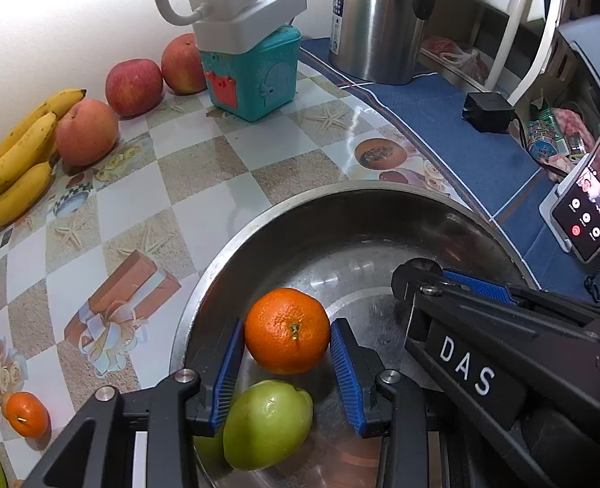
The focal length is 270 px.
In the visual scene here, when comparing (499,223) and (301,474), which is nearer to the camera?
(301,474)

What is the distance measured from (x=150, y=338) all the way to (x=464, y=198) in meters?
0.28

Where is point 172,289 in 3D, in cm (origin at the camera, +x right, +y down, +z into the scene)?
(-8.4, 2.9, 16.5)

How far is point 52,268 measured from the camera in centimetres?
16.2

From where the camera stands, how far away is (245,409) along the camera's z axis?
0.11 metres

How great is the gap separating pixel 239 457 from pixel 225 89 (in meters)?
0.28

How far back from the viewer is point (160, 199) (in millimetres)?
197

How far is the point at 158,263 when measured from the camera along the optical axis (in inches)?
6.77

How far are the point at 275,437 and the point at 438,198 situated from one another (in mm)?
173

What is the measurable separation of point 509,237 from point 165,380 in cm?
27.3

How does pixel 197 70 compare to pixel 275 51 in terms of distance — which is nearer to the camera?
pixel 275 51

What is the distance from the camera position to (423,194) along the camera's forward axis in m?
0.17

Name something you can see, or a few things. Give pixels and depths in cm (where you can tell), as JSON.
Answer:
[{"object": "table", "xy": [208, 170], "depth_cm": 21.3}, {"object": "teal box", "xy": [252, 76], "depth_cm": 20.2}, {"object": "white power strip", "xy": [243, 9]}, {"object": "steel kettle", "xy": [381, 5]}]

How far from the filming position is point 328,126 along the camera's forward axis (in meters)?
0.25

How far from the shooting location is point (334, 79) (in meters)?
0.30

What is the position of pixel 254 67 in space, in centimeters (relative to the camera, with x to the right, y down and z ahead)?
(-3.6, -14.9, 19.3)

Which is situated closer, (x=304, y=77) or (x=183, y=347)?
(x=183, y=347)

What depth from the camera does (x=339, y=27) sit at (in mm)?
270
